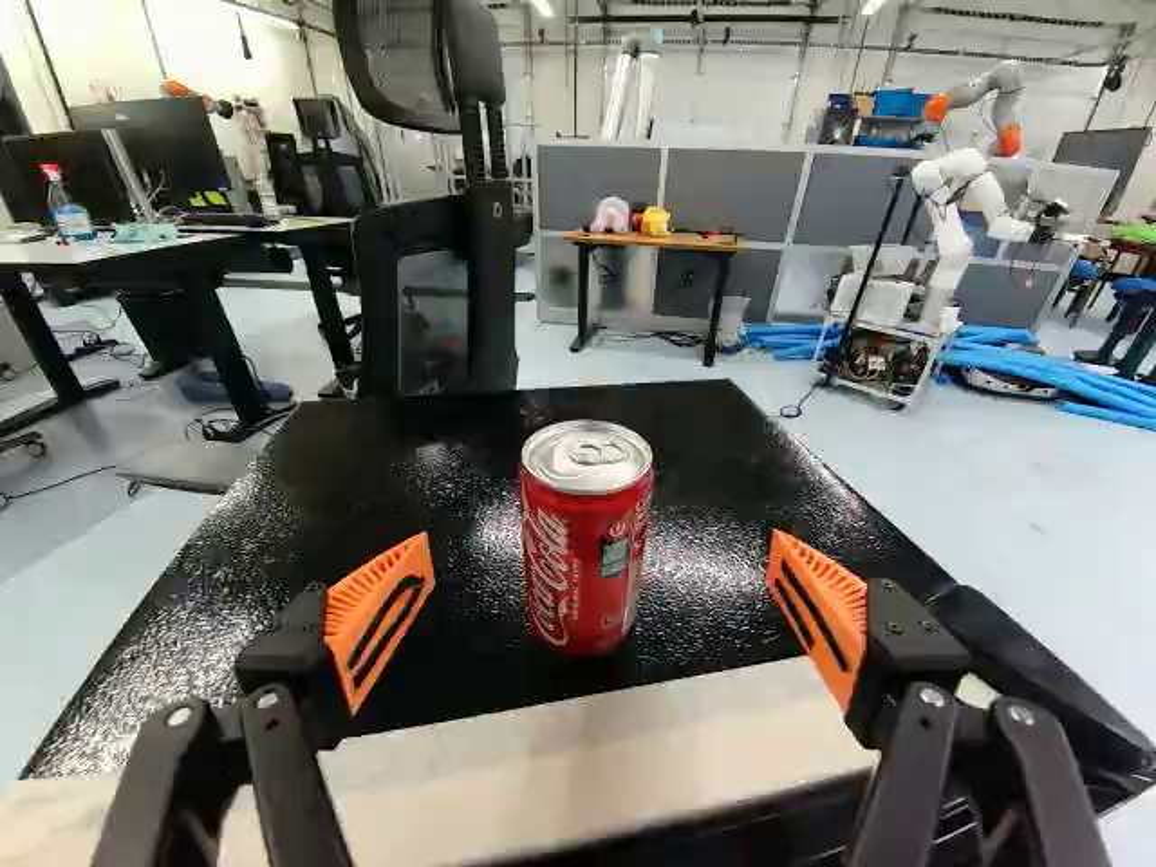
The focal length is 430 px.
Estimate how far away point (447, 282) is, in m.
0.59
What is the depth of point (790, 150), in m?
2.55
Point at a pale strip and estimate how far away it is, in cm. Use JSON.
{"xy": [542, 768], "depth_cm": 17.3}
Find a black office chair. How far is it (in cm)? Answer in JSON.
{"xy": [441, 253], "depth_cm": 57.0}
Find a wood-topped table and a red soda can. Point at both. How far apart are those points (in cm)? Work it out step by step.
Wood-topped table: pixel (651, 237), depth ~ 253.8 cm
Red soda can: pixel (587, 551), depth ~ 17.6 cm
Gap across the image ~ 133.9 cm
Depth gap = 253.8 - 17.6 = 236.2 cm
Total distance = sqrt(gap across the image**2 + depth gap**2) = sqrt(133.9**2 + 236.2**2) = 271.5 cm
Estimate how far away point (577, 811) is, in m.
0.16
